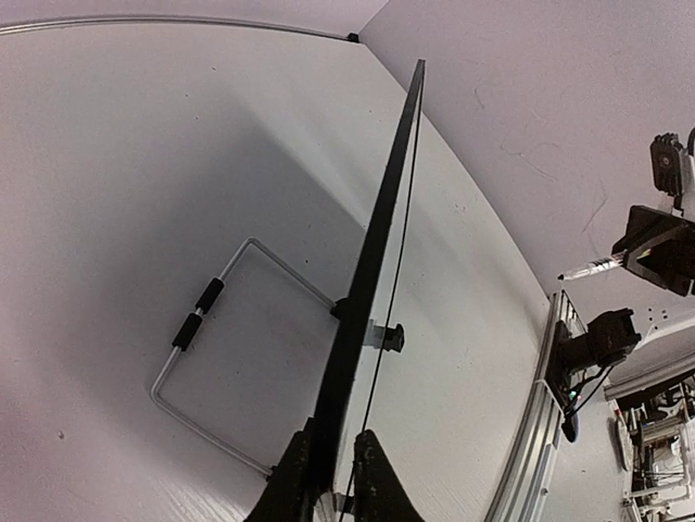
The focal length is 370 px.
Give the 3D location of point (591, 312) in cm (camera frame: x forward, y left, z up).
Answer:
(69.9, -57.5, -13.2)

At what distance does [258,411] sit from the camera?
24.4cm

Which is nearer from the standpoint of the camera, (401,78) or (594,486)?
(594,486)

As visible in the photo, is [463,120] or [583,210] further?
[463,120]

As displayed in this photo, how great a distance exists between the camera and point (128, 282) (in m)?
0.228

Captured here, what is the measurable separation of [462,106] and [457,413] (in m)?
0.607

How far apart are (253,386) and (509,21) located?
76.0 centimetres

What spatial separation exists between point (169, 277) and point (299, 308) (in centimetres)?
11.1

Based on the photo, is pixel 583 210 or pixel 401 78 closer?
pixel 583 210

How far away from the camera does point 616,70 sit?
1.626ft

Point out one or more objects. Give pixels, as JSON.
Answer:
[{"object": "wire stand", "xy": [207, 315]}]

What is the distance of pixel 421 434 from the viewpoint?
0.323 m

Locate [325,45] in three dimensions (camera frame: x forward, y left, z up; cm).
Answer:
(61.6, 2.4, 39.0)

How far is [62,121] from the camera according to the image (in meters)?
0.240

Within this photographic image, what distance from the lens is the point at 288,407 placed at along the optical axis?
0.851ft

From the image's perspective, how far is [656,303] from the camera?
1.951ft

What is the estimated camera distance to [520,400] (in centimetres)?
46.1

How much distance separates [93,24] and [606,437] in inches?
46.00
